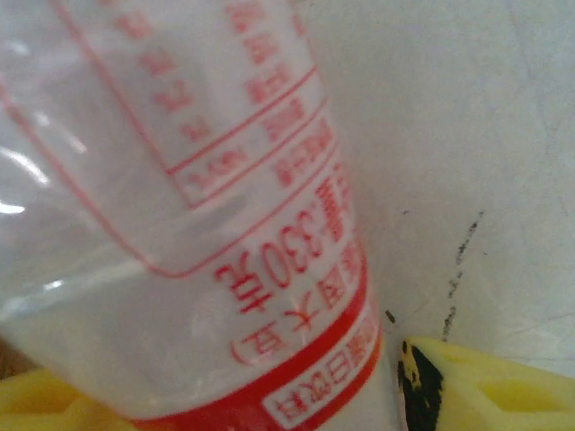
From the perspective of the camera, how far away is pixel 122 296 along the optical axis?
1.95 inches

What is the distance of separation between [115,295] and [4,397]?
0.115ft

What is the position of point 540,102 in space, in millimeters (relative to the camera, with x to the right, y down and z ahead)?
(45, -20, 71)

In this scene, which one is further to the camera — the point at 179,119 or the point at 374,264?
the point at 374,264

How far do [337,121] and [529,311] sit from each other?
5.7 centimetres

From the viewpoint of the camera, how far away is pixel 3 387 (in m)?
0.066

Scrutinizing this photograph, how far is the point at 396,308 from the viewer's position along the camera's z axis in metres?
0.088

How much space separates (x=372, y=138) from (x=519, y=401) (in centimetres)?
5.5

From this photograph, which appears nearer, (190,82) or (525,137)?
(190,82)

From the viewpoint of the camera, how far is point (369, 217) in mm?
82

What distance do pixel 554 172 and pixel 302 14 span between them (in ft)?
0.181

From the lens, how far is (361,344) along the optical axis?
2.60 inches

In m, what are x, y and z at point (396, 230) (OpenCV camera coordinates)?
(0.022, 0.003, 0.082)

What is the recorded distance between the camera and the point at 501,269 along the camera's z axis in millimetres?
83

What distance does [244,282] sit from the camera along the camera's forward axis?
5.3 cm

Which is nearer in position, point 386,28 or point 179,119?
point 179,119

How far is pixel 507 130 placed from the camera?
7.3cm

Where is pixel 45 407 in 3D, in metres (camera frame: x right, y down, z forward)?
(-0.044, 0.035, 0.070)

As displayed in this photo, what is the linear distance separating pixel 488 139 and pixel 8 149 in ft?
0.250

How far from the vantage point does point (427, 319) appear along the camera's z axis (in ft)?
0.290
